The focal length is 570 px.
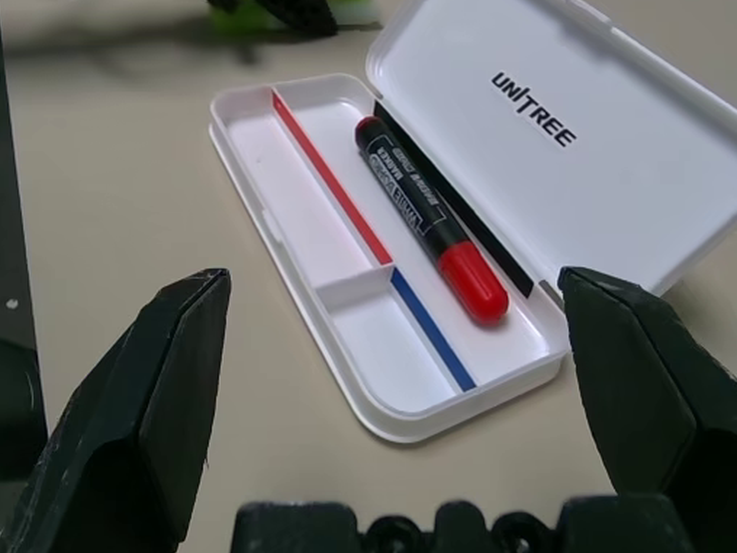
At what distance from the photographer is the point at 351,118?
0.301m

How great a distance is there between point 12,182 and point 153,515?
5.055 ft

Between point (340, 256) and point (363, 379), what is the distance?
60 mm

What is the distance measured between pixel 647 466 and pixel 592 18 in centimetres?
20.1

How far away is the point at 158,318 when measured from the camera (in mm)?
94

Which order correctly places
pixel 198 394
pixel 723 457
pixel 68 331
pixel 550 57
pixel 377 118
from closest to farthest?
pixel 723 457 → pixel 198 394 → pixel 68 331 → pixel 550 57 → pixel 377 118

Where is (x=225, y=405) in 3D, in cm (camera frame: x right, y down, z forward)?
(-4.7, 4.3, 19.0)

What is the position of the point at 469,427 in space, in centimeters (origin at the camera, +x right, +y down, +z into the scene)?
(3.4, 5.1, 19.6)

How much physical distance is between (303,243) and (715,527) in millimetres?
181

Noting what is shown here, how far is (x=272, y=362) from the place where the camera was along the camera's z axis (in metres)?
0.202

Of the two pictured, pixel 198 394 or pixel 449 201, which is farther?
pixel 449 201

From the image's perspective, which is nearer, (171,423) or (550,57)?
(171,423)

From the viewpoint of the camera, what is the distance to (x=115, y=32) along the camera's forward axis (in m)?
0.336

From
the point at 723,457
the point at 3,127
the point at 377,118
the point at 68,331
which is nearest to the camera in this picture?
the point at 723,457

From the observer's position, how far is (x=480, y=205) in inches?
9.94

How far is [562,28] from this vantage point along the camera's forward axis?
0.244m

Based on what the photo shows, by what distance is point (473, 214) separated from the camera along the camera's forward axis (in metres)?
0.243

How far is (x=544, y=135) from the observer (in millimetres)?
241

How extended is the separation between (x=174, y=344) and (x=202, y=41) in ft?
0.999

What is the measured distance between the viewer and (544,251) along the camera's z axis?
23.1cm

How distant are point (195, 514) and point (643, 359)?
132 millimetres

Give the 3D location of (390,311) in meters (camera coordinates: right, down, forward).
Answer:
(0.008, 0.013, 0.219)

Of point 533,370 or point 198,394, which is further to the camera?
point 533,370
